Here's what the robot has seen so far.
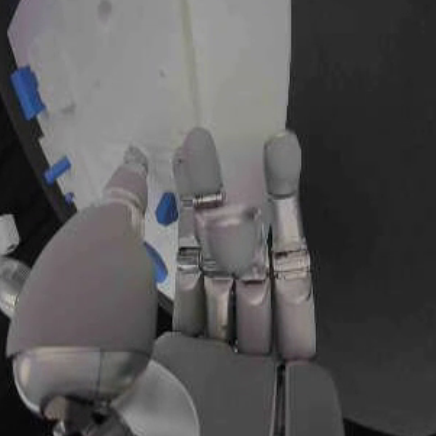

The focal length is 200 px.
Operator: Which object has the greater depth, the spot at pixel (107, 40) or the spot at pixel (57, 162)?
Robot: the spot at pixel (57, 162)
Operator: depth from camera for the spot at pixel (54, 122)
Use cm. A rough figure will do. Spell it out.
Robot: nineteen centimetres
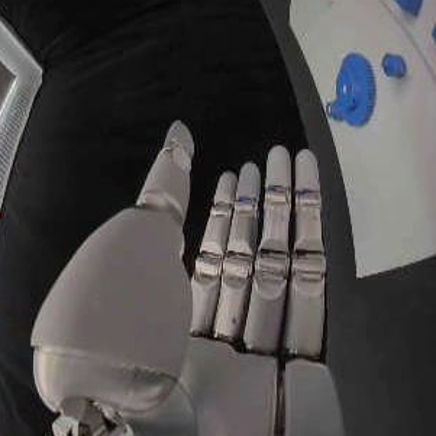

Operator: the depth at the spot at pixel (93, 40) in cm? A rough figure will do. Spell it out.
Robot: one hundred one centimetres
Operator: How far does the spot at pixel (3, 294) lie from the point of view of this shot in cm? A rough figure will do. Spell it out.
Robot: fifty-nine centimetres
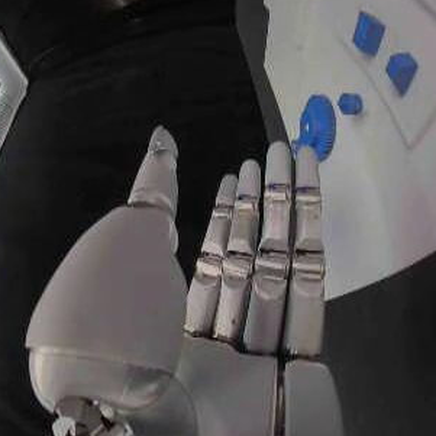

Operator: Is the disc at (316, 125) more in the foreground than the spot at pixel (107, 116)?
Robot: yes
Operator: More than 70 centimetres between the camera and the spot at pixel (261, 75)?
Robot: no
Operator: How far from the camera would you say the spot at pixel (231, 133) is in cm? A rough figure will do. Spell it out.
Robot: seventy-one centimetres
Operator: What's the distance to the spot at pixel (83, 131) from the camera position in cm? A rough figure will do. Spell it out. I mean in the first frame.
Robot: seventeen centimetres
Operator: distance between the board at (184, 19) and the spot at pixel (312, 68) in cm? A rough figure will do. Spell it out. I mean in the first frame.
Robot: six centimetres
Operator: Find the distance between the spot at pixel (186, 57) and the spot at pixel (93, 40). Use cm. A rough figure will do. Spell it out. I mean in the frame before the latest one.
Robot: ninety-two centimetres
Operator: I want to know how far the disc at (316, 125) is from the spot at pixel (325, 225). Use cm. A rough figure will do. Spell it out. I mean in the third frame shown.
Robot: nine centimetres
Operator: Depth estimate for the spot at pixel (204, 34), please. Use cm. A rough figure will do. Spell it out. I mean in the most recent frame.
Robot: one hundred centimetres
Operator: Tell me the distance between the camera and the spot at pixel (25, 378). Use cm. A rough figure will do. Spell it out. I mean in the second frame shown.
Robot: forty-nine centimetres
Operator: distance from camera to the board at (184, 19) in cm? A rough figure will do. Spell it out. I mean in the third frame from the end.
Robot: eight centimetres
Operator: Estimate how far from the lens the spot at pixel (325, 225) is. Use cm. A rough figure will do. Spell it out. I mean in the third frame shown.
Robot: twenty-two centimetres
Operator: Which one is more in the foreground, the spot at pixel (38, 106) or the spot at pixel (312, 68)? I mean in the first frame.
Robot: the spot at pixel (312, 68)
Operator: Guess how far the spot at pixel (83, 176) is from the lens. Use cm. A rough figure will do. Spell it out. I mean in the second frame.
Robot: sixty-nine centimetres
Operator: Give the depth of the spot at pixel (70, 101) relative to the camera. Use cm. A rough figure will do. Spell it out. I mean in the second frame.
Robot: eighty-five centimetres
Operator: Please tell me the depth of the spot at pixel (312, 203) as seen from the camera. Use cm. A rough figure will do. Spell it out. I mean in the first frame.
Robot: eleven centimetres
